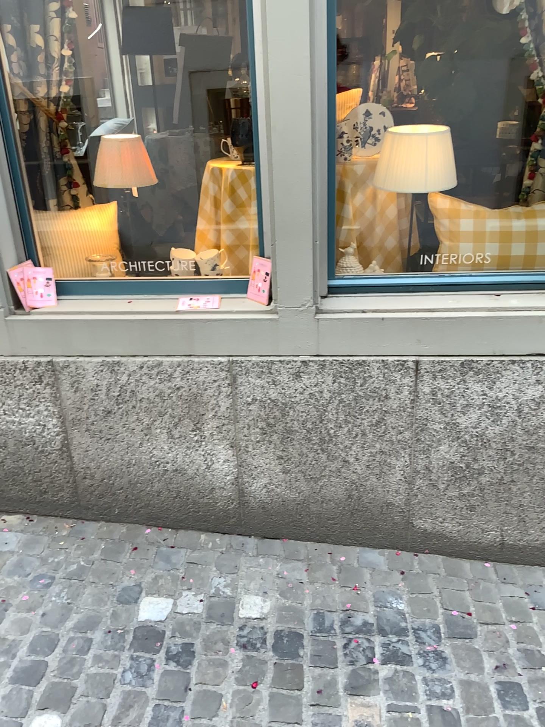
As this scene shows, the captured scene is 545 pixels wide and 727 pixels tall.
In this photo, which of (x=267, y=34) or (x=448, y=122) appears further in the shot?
(x=448, y=122)

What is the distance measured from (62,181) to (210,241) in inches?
23.6

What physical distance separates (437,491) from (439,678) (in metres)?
0.61

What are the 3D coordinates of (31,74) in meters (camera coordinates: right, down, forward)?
(-0.82, -0.96, 2.06)

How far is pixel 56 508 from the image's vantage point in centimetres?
234

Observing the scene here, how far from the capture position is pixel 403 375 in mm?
2008

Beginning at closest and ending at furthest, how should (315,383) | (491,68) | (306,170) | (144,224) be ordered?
(306,170) → (315,383) → (491,68) → (144,224)

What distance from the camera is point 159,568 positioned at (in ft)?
6.91

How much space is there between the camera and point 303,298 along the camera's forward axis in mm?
1978

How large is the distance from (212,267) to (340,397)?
2.40 ft

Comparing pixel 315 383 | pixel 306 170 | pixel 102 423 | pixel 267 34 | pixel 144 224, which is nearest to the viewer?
pixel 267 34

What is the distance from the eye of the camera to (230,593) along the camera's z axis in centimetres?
203

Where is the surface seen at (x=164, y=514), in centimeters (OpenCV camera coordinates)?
(-41, 60, 230)

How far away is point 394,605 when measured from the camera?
6.58 feet

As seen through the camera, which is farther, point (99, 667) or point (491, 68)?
point (491, 68)

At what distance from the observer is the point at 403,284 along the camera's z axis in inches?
80.4

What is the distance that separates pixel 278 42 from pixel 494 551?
1.86 m

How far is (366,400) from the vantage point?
2.05 meters

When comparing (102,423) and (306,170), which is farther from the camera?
(102,423)

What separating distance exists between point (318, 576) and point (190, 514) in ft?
1.75

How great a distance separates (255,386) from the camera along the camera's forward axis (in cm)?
207

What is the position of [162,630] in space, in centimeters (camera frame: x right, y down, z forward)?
(-34, 85, 188)

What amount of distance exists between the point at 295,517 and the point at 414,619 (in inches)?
21.3
